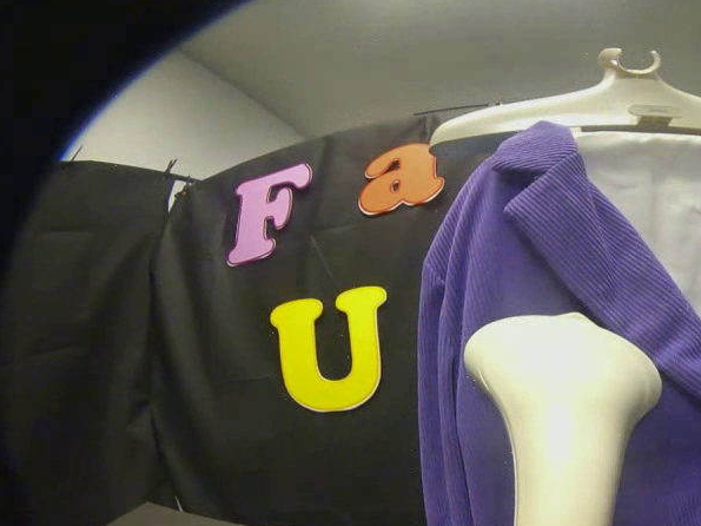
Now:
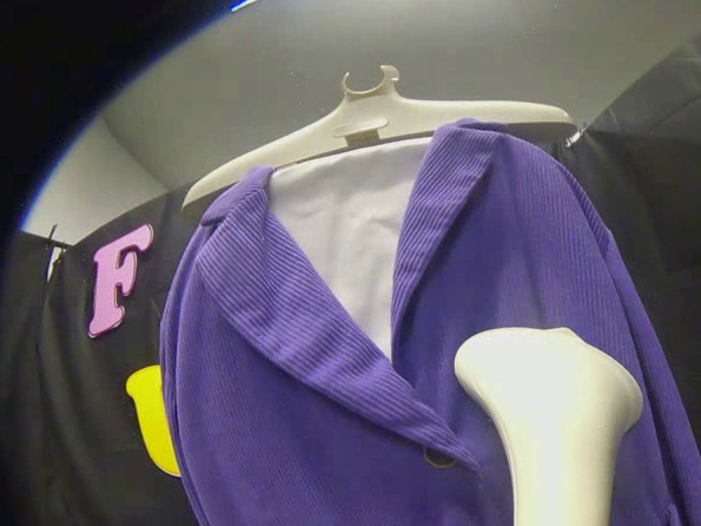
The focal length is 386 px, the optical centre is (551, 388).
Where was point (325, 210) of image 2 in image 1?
[642, 188]
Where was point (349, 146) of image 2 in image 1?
[644, 127]
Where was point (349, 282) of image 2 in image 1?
[673, 266]
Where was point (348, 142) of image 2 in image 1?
[639, 121]
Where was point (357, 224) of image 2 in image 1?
[677, 210]
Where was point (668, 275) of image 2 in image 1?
out of view
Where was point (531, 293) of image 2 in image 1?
out of view
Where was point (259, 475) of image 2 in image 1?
hidden
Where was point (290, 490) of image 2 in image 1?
hidden
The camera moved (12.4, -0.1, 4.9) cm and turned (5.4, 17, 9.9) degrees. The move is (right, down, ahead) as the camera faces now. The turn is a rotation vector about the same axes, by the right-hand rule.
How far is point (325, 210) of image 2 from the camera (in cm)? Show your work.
Same point in image 1: (642, 188)
Lens distortion: too large to triangulate
Depth by eye ≈ 21.3 cm
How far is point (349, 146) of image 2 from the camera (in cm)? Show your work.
Same point in image 1: (644, 127)
Lens distortion: too large to triangulate
Depth by eye ≈ 22.4 cm
